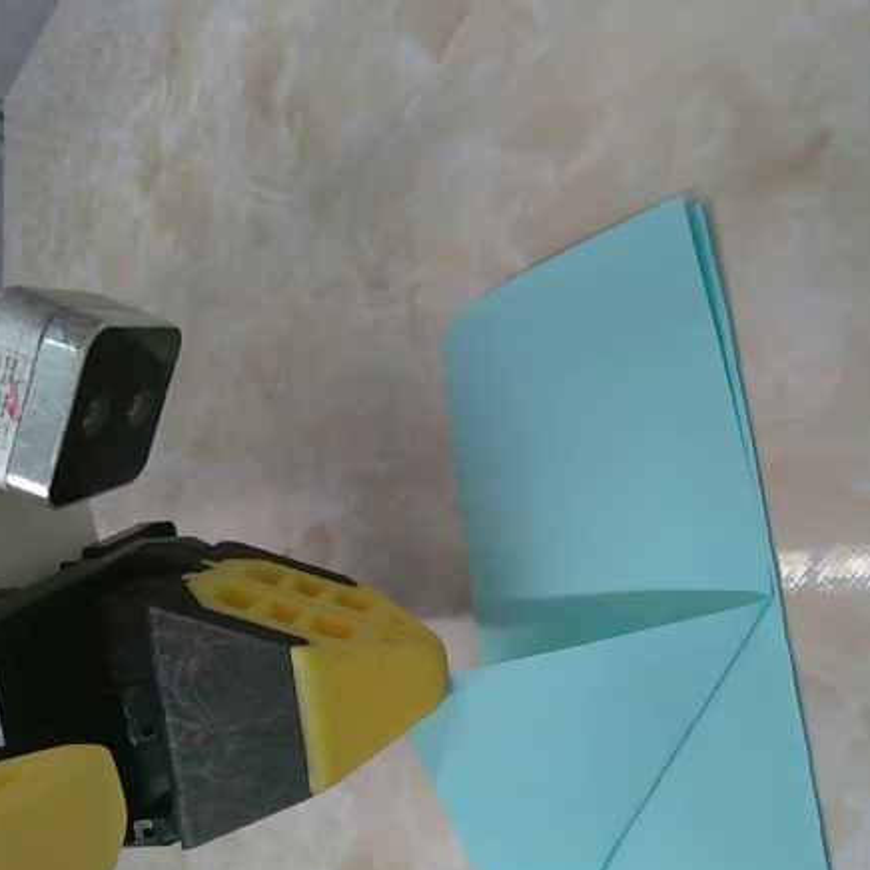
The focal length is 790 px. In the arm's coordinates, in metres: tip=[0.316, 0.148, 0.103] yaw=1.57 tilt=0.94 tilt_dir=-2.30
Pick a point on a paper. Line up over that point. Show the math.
Paper: pixel (617, 763)
Going straight down, the gripper lands at: (831, 697)
Offset right in the image ≈ -0.056 m
Offset up in the image ≈ -0.022 m
Image right, in the arm's axes = (cos(yaw), sin(yaw)) = (cos(1.57), sin(1.57)) = (0.001, 1.000)
Image up, in the arm's axes = (-sin(yaw), cos(yaw)) = (-1.000, 0.001)
Move = offset right * image right + offset up * image up = -0.056 * (0.001, 1.000) + (-0.022) * (-1.000, 0.001) = (0.022, -0.056) m
New position = tip + move = (0.316, 0.148) + (0.022, -0.056) = (0.338, 0.092) m
Length of the move = sqrt(0.022^2 + (-0.056)^2) = 0.060 m
Lined up before the move (within 0.02 m)? 0.060 >= 0.02, so no
